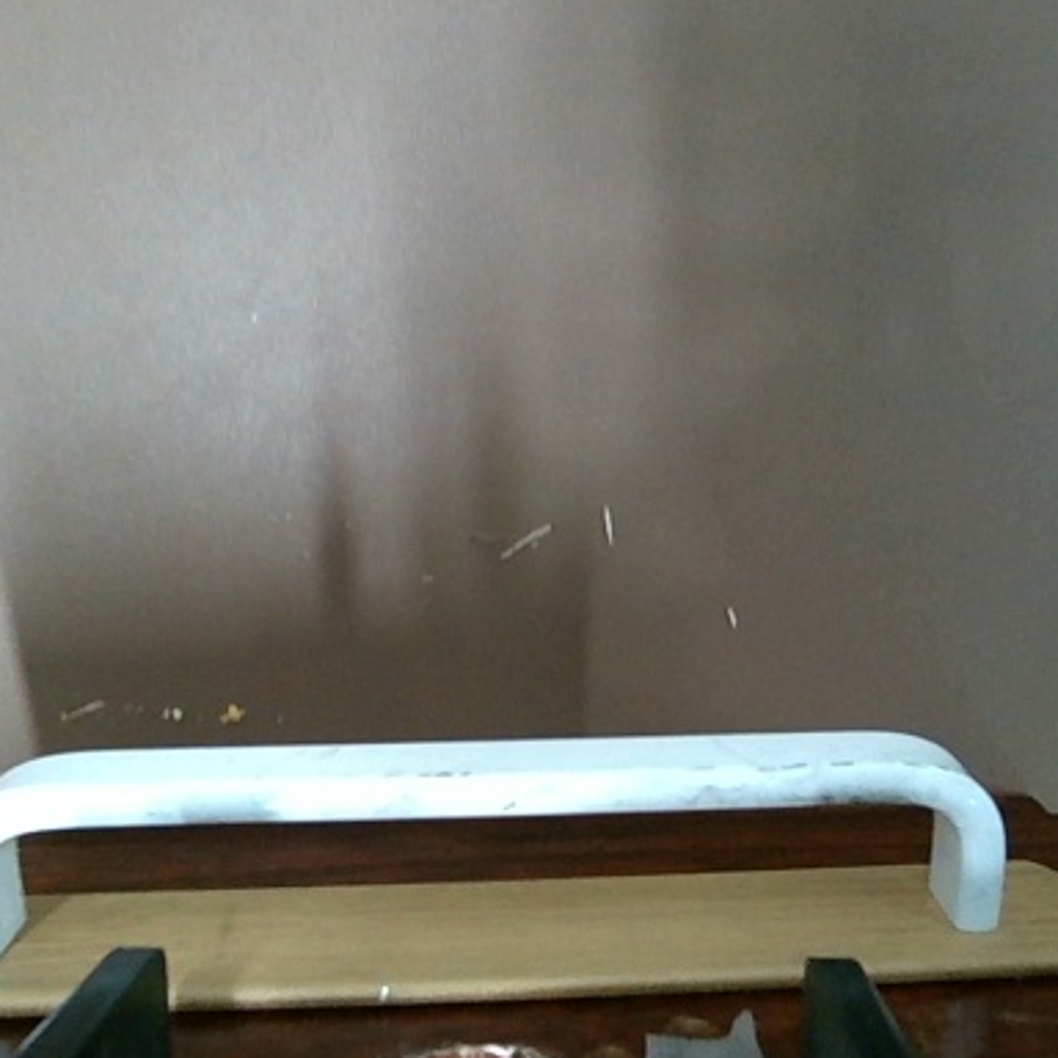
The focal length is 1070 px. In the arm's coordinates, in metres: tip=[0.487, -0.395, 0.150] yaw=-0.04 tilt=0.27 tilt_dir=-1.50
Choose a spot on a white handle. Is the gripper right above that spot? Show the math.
White handle: at (458, 803)
Spot straight below the gripper: (497, 604)
Error right in the image ≈ -0.004 m
Error up in the image ≈ 0.021 m, after correcting for the viewing angle (in raw pixels, the point is below the landing spot)
Image right, in the arm's axes = (cos(yaw), sin(yaw)) = (cos(-0.04), sin(-0.04)) = (0.999, -0.040)
Image up, in the arm's axes = (-sin(yaw), cos(yaw)) = (0.040, 0.999)
Move = error right × image right + error up × image up = -0.004 × (0.999, -0.040) + 0.021 × (0.040, 0.999) = (-0.003, 0.021) m
New position = tip + move = (0.487, -0.395) + (-0.003, 0.021) = (0.484, -0.374) m
Length of the move = √((-0.003)² + 0.021²) = 0.021 m
Lined up (within 0.02 m)? 0.021 ≥ 0.02, so no
